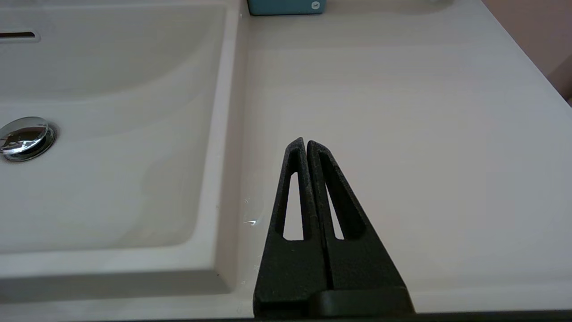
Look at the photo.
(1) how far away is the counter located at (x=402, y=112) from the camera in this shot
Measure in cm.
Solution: 33.1
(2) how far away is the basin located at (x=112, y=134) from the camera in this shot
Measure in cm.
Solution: 38.0
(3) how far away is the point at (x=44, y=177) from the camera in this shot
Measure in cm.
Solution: 35.1
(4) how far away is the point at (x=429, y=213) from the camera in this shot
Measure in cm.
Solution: 26.5
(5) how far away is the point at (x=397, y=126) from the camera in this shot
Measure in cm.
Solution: 32.0
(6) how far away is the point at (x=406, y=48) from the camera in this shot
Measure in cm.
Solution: 39.0
